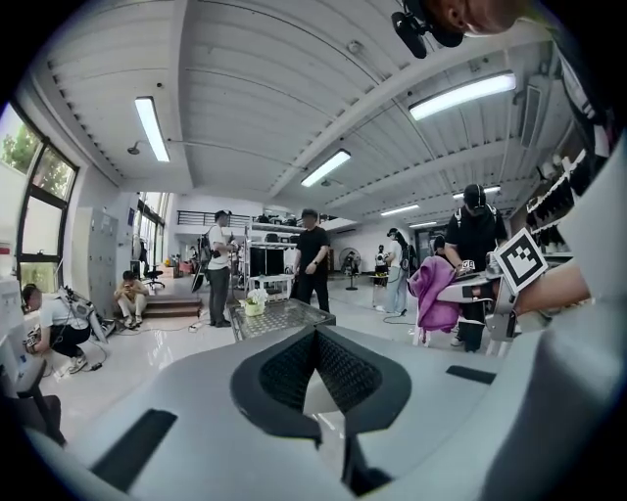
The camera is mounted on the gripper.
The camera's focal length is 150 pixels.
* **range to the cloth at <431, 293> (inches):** 8.4
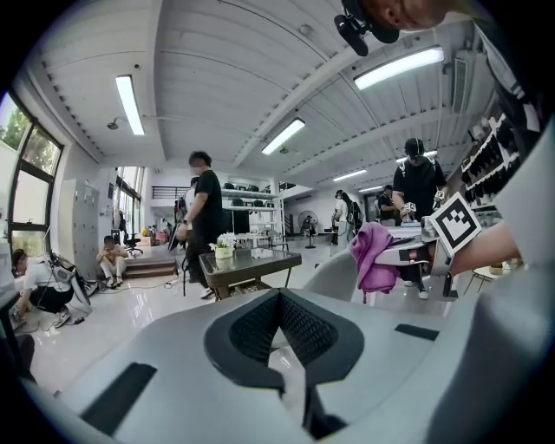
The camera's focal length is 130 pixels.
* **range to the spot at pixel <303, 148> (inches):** 128.8
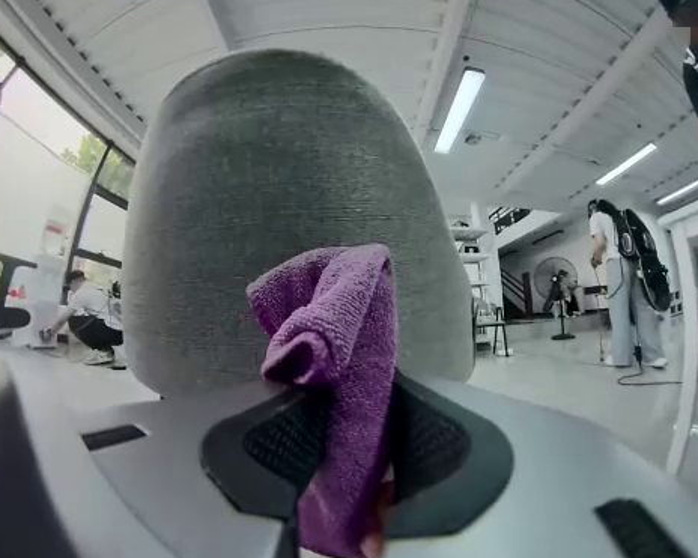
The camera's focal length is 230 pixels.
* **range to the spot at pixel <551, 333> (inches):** 132.5
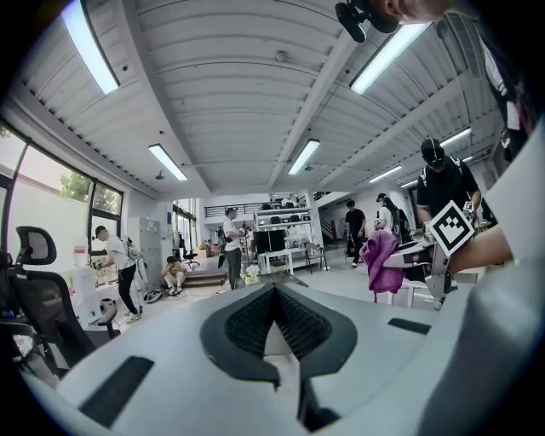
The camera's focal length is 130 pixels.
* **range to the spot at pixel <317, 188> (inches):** 185.1
